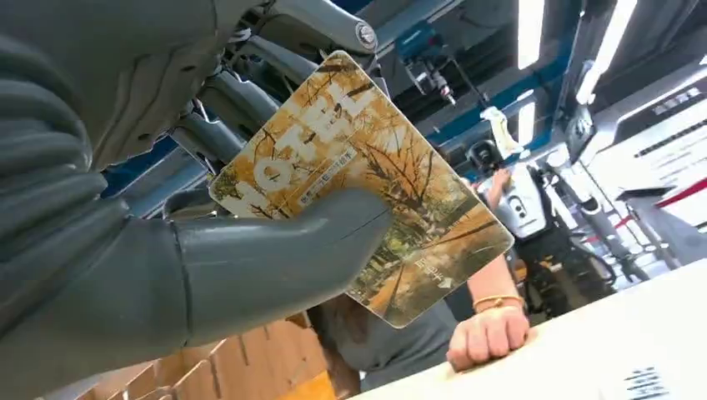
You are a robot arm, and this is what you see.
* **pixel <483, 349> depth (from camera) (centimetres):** 36.6
